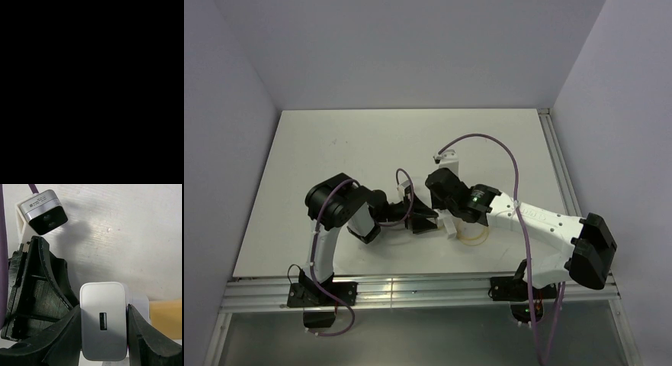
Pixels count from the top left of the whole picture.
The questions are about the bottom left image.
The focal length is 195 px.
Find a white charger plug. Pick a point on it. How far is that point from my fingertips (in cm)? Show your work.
Where the fingertips would meet: at (104, 310), depth ≈ 14.9 cm
White charger plug: at (103, 332), depth ≈ 12.8 cm
Ahead = object depth - fingertip depth = 12.8 - 14.9 = -2.1 cm
Right of the fingertips ≈ 0.0 cm
Down from the fingertips ≈ 1.2 cm
Straight-line distance = sqrt(ahead^2 + right^2 + down^2) = sqrt((-2.1)^2 + 0.0^2 + 1.2^2) = 2.4 cm
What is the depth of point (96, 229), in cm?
27.8
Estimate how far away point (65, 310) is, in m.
0.182
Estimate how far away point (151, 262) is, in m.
0.276
